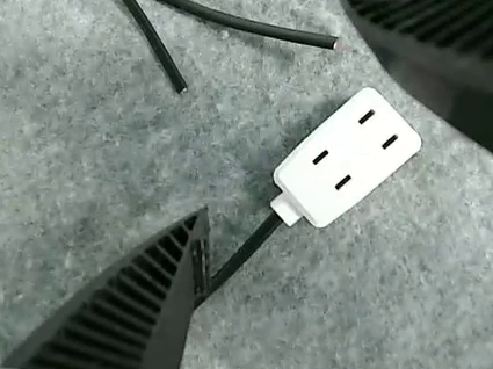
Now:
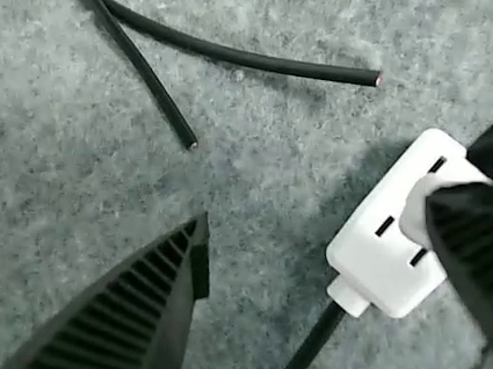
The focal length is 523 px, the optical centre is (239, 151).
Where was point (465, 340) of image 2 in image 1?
[388, 251]
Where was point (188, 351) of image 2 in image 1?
hidden
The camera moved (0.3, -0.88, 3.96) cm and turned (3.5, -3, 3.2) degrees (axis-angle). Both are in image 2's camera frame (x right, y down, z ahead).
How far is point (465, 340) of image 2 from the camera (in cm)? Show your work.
Same point in image 1: (388, 251)
Lens distortion: small
Corrected for the turn = (388, 251) rotated by (-3.5, 3, -3.2) degrees = (427, 277)
Disparity in y = 277 - 340 = -63 px
Pixels from centre = 277 - 151 = 126 px
Depth = (focal length · move down - pixels from centre · move ahead) / disparity = (523 · (-0.88) - 126 · 3.96) / (-63) = (-460.24 - 498.96) / (-63) = -959.2 / (-63) = 15.2 cm
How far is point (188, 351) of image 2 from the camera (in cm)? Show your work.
Same point in image 1: hidden, so can't triangulate
Depth ≈ 16.8 cm
